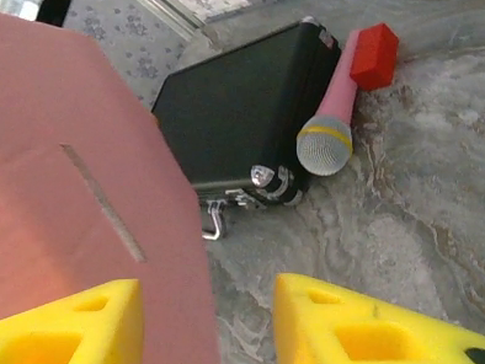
Compared with the fingertips, the pink microphone sits off to the side by 112 mm right.
The gripper's remaining advance to be level with the red block near 372,68 is 366 mm.
Compared with the fingertips, the red block near 372,68 sits off to the side by 162 mm right.
To be level with the pink microphone, the gripper must still advance 317 mm.
